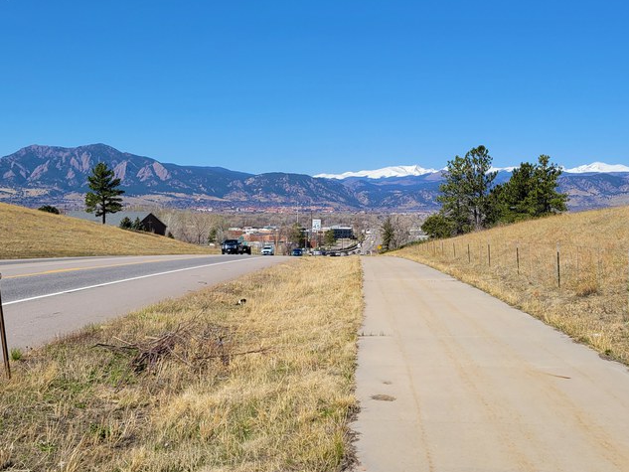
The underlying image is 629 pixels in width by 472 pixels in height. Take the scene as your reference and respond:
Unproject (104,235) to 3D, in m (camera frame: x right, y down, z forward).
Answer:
(-19.39, -0.08, 49.91)

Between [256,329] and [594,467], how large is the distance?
21.4ft

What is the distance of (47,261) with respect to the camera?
24069mm

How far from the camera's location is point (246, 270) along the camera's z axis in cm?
2310

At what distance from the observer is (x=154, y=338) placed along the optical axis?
7.75 metres

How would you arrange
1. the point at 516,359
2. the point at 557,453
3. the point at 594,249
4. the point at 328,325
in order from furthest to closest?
the point at 594,249, the point at 328,325, the point at 516,359, the point at 557,453

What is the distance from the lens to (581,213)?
1464 inches

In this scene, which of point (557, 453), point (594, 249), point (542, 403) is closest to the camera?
point (557, 453)

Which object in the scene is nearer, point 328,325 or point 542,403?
point 542,403

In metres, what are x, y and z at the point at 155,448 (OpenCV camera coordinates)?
(-1.36, 1.81, 4.60)

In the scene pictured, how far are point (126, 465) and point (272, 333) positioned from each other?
5.21 metres

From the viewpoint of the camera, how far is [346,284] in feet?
56.2

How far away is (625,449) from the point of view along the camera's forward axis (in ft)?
14.0

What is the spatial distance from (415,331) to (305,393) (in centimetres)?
398

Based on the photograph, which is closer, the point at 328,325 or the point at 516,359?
the point at 516,359

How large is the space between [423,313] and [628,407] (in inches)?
236

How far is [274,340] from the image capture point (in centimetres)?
875

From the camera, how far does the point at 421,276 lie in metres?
20.0

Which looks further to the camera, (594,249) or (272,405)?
(594,249)

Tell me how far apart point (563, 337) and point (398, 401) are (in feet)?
14.6

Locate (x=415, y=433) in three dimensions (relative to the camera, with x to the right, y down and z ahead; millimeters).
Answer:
(857, 1676, 4625)

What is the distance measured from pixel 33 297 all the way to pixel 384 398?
9675 mm

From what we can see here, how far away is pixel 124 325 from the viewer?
9108 millimetres
